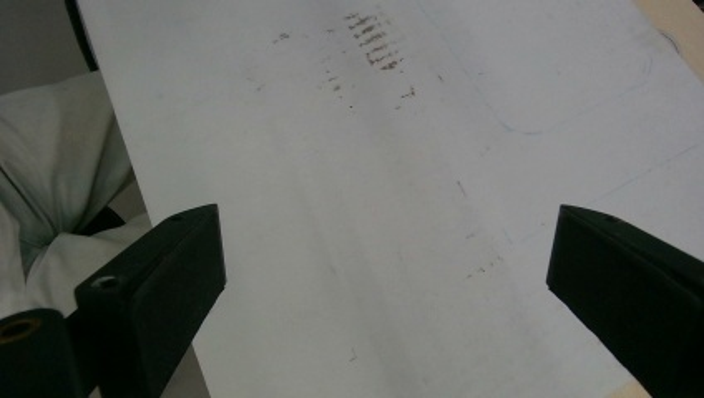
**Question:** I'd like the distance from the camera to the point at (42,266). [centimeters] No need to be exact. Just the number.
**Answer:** 37

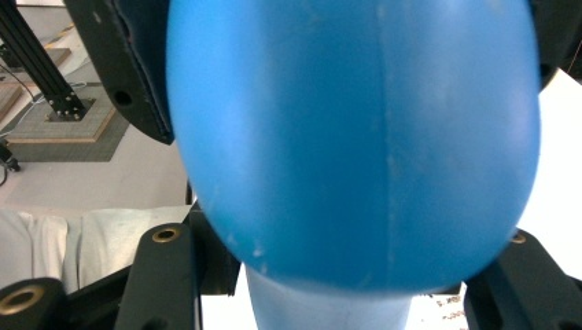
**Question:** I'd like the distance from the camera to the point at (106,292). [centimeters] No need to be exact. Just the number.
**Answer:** 7

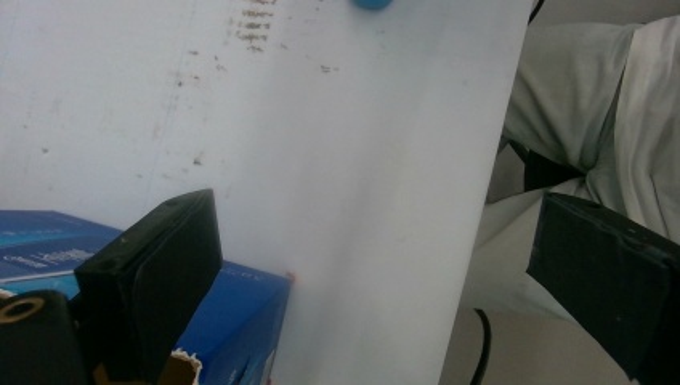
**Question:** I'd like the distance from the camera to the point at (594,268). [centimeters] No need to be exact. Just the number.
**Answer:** 7

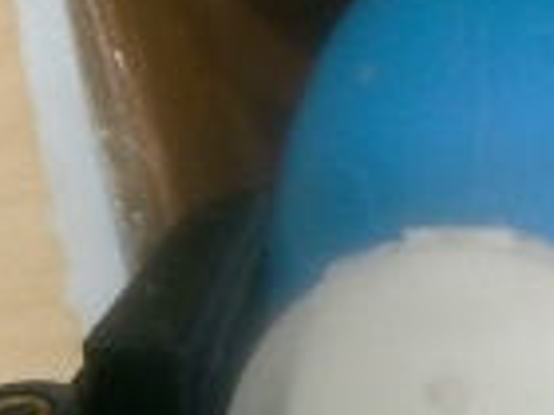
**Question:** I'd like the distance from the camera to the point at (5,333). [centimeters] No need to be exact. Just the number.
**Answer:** 34

